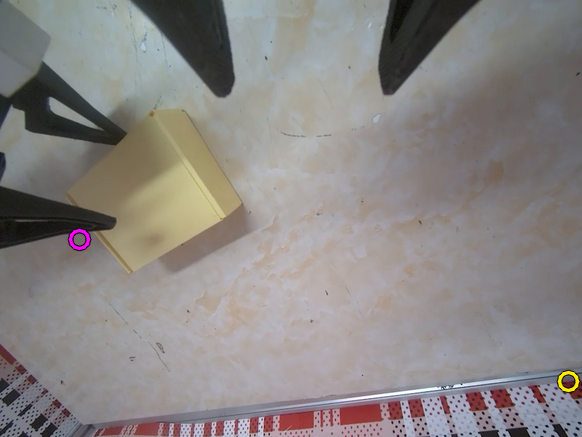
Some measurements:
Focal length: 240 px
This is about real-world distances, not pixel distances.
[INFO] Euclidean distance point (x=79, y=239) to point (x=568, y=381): 659 mm
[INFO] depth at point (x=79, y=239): 356 mm
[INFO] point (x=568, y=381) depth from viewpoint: 283 mm
